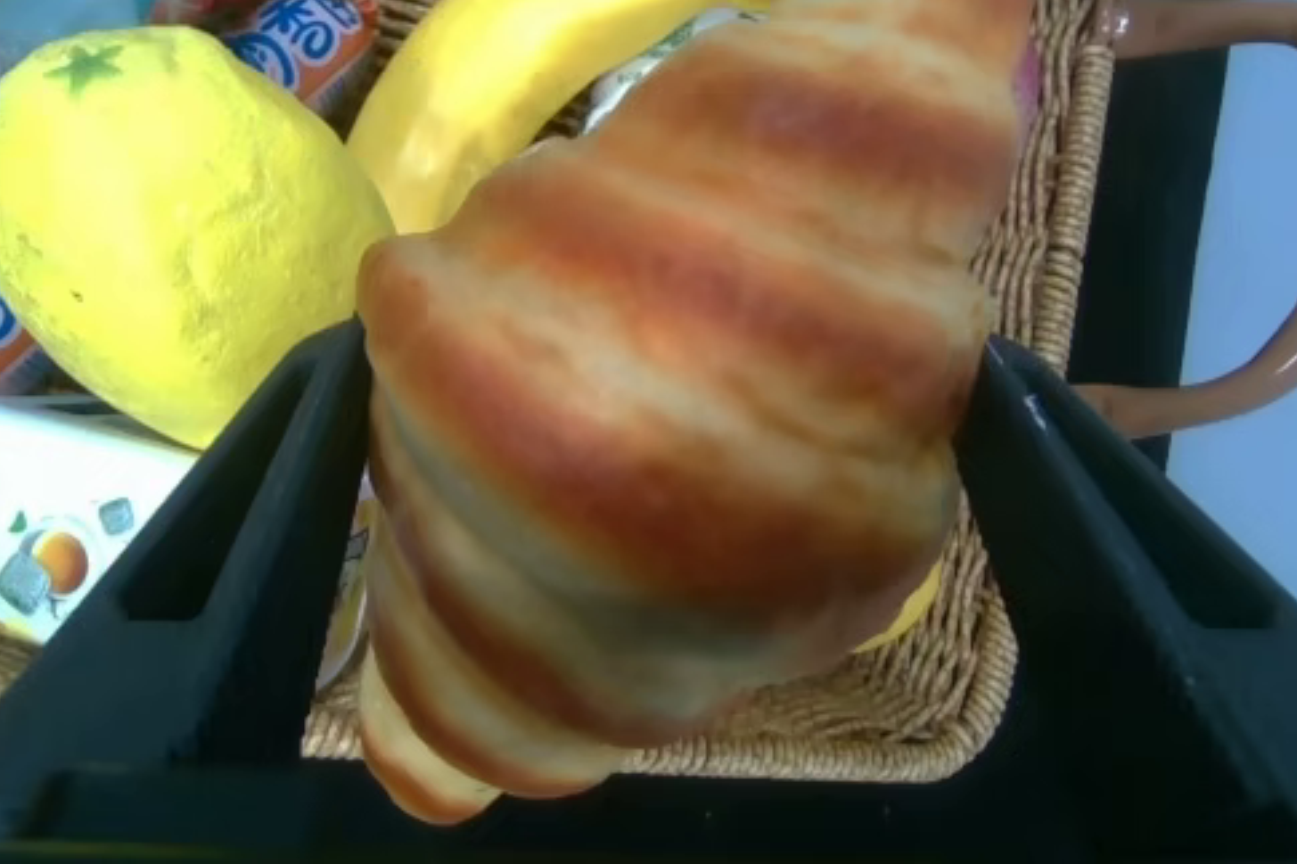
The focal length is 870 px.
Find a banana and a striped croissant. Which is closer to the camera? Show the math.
Banana: at (544, 22), depth ≈ 19.4 cm
Striped croissant: at (677, 410), depth ≈ 8.5 cm
Compare the depths: 8.5 < 19.4
Closer: striped croissant
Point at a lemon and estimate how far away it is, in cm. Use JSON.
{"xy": [172, 220], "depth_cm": 12.4}
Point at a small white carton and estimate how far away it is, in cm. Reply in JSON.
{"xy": [12, 522], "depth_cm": 15.8}
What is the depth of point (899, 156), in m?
0.09
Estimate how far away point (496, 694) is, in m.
0.10
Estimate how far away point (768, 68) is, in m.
0.09
